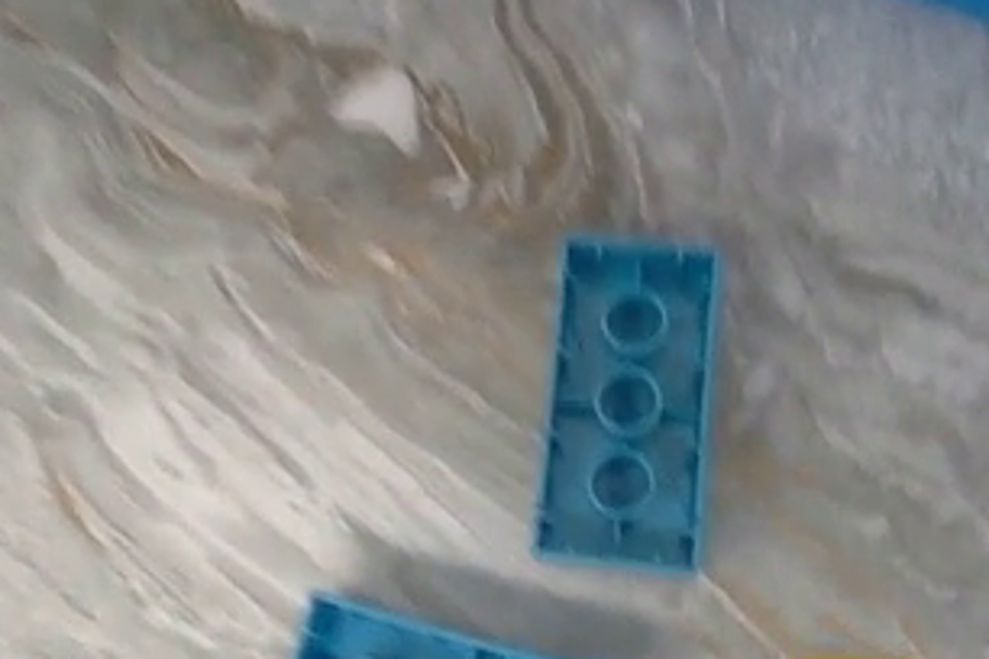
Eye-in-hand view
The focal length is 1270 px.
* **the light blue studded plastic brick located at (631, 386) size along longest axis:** 6.2 cm
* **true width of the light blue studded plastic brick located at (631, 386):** 3.0 cm
